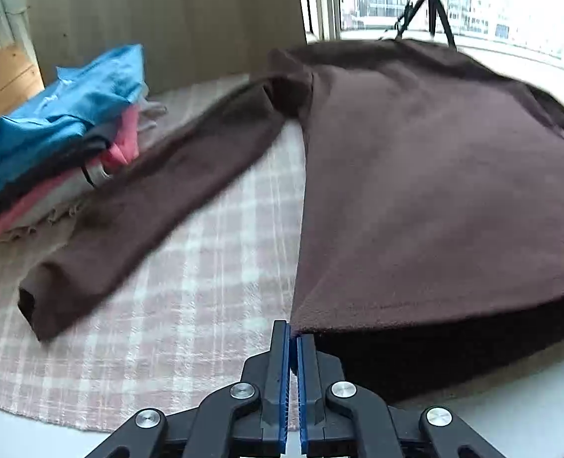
distance camera to point [154, 350]	0.19 m
nearer of point [208, 234] and point [239, 121]	Point [208, 234]
closer one (point [120, 127], point [318, 444])	Point [318, 444]
